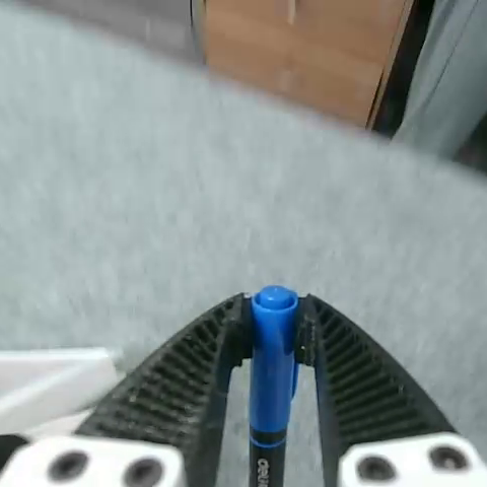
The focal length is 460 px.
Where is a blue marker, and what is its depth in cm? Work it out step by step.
Pixel: (273, 377)
Edges: (251, 386), (294, 387)
Span in the image = sqrt((294 - 251)^2 + (387 - 386)^2) = 43 px
Physical span: about 1.4 cm
Distance = focal length * physical span / span in the image = 460 * 1.4 / 43 = 15.0 cm
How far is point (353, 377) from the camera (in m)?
0.098
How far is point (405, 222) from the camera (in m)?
0.393
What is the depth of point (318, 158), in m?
0.415
